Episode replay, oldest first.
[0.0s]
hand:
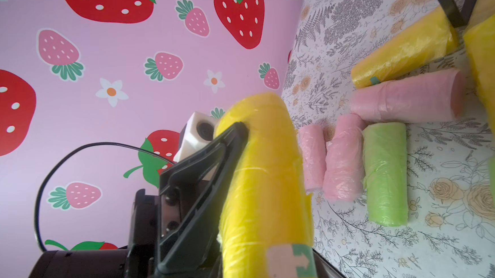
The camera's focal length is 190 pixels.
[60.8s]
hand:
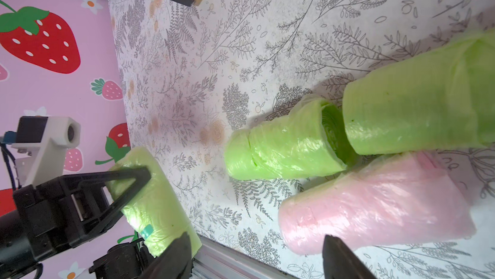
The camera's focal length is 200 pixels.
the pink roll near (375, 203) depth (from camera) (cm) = 13.4
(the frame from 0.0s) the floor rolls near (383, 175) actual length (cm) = 13.7
